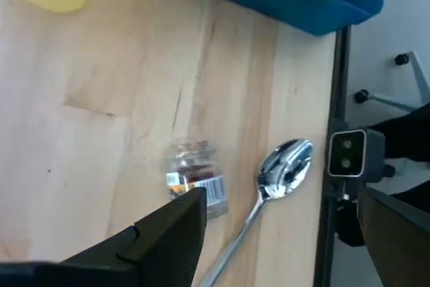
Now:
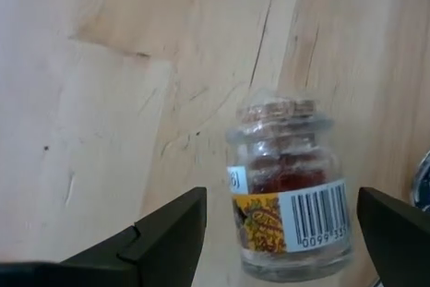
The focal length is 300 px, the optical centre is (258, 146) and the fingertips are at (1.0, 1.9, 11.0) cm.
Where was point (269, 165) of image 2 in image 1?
[187, 171]
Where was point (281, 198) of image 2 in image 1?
[195, 185]
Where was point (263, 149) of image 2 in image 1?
[185, 164]
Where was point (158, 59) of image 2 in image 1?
[119, 117]
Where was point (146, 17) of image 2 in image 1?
[111, 93]
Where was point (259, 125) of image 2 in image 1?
[182, 153]
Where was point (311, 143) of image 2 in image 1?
[207, 160]
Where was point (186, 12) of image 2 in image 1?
[135, 91]
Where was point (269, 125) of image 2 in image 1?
[187, 153]
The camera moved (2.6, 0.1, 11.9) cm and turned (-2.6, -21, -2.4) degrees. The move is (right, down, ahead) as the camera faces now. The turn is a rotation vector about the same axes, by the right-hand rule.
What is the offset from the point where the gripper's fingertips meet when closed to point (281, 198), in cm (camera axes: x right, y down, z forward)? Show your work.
In image 1: (195, 185)
Lens distortion: small
Without the rotation = (195, 185) rotated by (2.6, 21, 2.4) degrees = (305, 170)
Disparity in y = 170 - 198 = -28 px
Pixels from centre = 170 - 146 = 24 px
Depth = (focal length * move down - pixels from centre * move ahead) / disparity = (300 * 0.1 - 24 * 11.9) / (-28) = (30 - 285.6) / (-28) = -255.6 / (-28) = 9.1 cm
Right of the camera = (x - centre x) * depth / focal length = (281 - 258) * 9.1 / 300 = 0.7 cm
Down from the camera = (y - centre y) * depth / focal length = (198 - 146) * 9.1 / 300 = 1.6 cm
From the fingertips = (right, down, depth) - fingertips = (0.7, 1.6, 9.1) - (1.0, 1.9, 11.0) = (-0.3, -0.3, -1.9) cm
Would the fingertips close on that exact spot? yes
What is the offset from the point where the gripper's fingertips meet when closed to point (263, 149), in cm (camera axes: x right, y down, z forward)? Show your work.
In image 1: (185, 164)
Lens distortion: small
Without the rotation = (185, 164) rotated by (2.6, 21, 2.4) degrees = (296, 149)
Disparity in x = 296 - 263 = 33 px
Pixels from centre = 296 - 258 = 38 px
Depth = (focal length * move right - pixels from centre * move ahead) / disparity = (300 * 2.6 - 38 * 11.9) / 33 = (780 - 452.2) / 33 = 327.8 / 33 = 9.9 cm
Right of the camera = (x - centre x) * depth / focal length = (263 - 258) * 9.9 / 300 = 0.2 cm
Down from the camera = (y - centre y) * depth / focal length = (149 - 146) * 9.9 / 300 = 0.1 cm
From the fingertips = (right, down, depth) - fingertips = (0.2, 0.1, 9.9) - (1.0, 1.9, 11.0) = (-0.8, -1.8, -1.1) cm
Would the fingertips close on that exact spot? no
